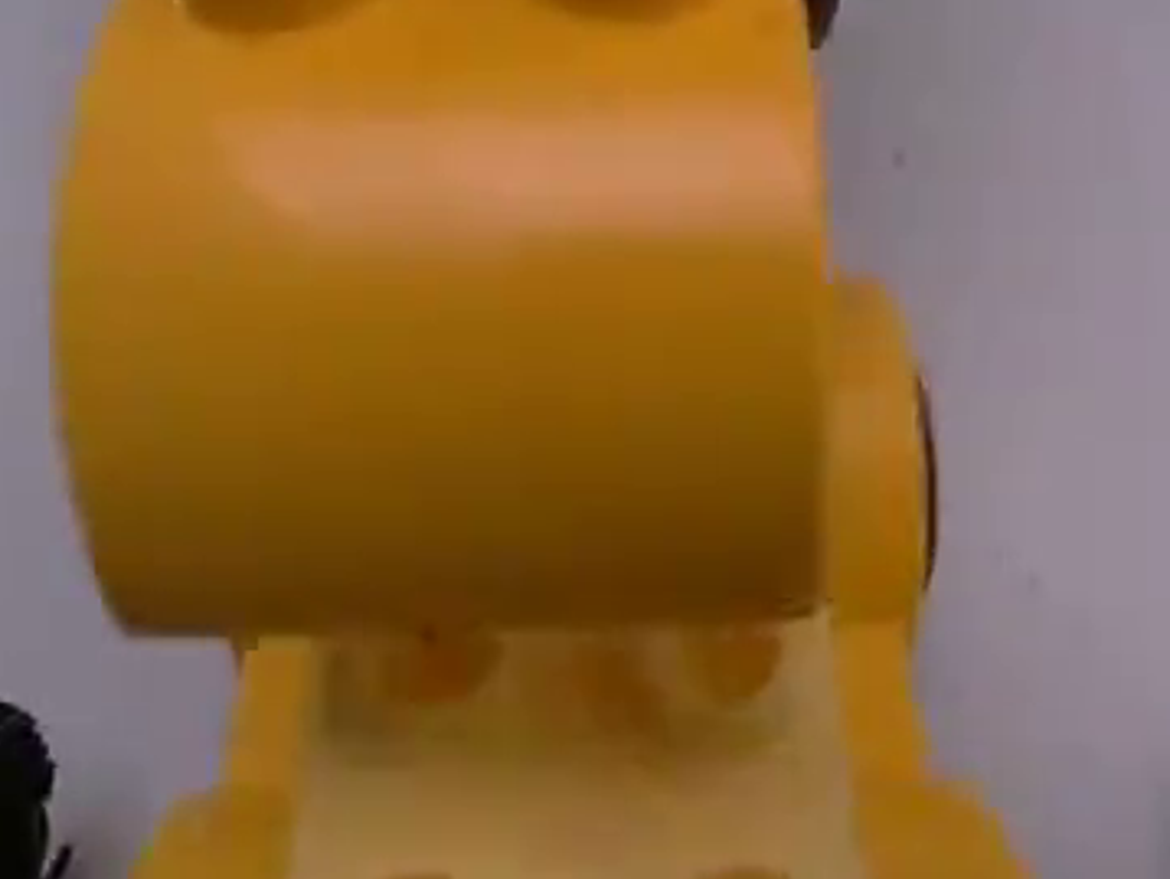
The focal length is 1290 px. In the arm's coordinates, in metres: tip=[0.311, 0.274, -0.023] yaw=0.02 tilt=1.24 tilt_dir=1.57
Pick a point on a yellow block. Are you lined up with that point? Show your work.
Yellow block: pixel (446, 285)
Where the gripper would land if lowered straight down: (637, 769)
Error right in the picture ≈ -0.008 m
Error up in the picture ≈ -0.006 m (measured in the arm's xy plane; from this camera angle, the point appears above the landing spot)
Picture right, in the arm's axes = (cos(yaw), sin(yaw)) = (cos(0.02), sin(0.02)) = (1.000, 0.020)
Picture up, in the arm's axes = (-sin(yaw), cos(yaw)) = (-0.020, 1.000)
Move = error right × picture right + error up × picture up = -0.008 × (1.000, 0.020) + (-0.006) × (-0.020, 1.000) = (-0.008, -0.006) m
Target = tip + move = (0.311, 0.274) + (-0.008, -0.006) = (0.303, 0.268) m
Distance to move = √((-0.008)² + (-0.006)²) = 0.010 m
Lined up (within 0.02 m)? 0.010 < 0.02, so yes
